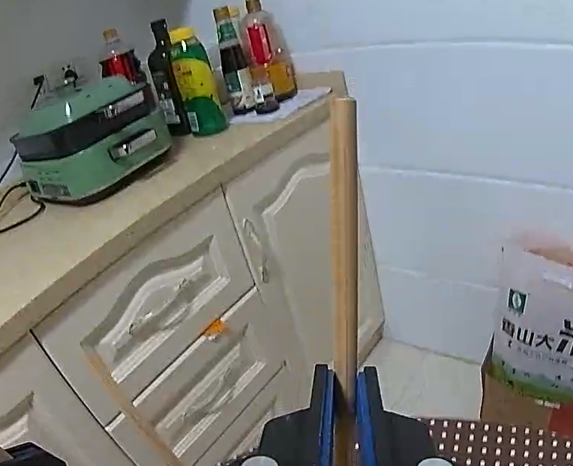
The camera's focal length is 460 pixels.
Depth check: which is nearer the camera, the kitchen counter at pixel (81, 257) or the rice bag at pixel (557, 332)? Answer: kitchen counter
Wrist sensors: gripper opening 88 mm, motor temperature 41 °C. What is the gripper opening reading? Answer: 88 mm
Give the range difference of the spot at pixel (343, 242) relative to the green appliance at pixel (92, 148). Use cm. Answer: -61.8
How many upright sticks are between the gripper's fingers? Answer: There is one upright stick between the gripper's fingers.
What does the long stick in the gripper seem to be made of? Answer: It looks like wood.
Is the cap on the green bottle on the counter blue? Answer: No, the cap on the green bottle is yellow.
